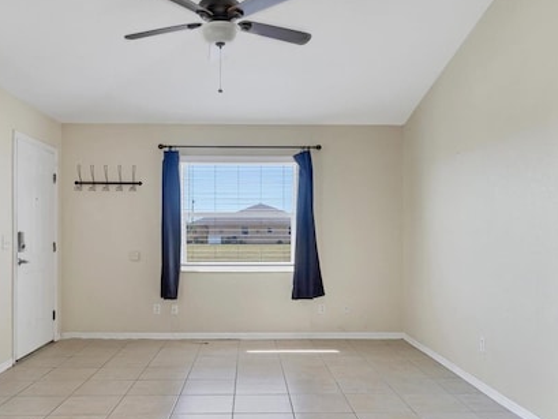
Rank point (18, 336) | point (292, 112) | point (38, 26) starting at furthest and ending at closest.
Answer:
point (292, 112) > point (18, 336) > point (38, 26)

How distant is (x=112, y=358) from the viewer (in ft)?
13.8

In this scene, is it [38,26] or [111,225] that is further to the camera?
[111,225]

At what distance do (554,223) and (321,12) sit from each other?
2.12 m

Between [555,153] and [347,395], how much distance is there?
7.04ft

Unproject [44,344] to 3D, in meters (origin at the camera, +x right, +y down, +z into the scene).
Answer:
(-2.48, 1.43, 4.56)

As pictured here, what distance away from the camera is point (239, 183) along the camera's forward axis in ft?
17.3

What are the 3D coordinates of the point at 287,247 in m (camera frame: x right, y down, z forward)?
(0.09, 0.46, 5.30)

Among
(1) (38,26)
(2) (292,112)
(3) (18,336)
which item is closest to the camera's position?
(1) (38,26)

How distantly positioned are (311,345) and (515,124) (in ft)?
9.53

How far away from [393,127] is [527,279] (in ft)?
8.93

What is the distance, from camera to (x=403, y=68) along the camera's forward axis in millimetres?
4193

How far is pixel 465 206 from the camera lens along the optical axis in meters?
3.82

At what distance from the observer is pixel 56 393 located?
10.8 ft

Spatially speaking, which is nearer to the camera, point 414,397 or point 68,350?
point 414,397

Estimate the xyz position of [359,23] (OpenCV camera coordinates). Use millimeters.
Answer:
(611, -1421, 3540)

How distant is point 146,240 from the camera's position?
503 centimetres

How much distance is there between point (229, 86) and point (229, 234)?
5.69 ft

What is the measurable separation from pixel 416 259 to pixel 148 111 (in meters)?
3.29

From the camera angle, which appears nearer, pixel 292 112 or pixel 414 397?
pixel 414 397

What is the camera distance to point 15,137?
4.03 m

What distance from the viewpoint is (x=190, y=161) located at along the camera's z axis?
5.17 meters

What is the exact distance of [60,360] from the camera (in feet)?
13.5
